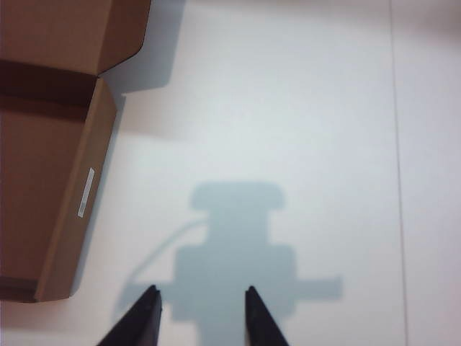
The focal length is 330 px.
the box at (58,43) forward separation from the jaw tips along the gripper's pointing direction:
24.4 centimetres
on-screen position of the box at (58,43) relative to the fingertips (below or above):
above
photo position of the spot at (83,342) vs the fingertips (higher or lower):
lower
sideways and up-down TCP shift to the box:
left by 15.3 centimetres, then up by 2.6 centimetres
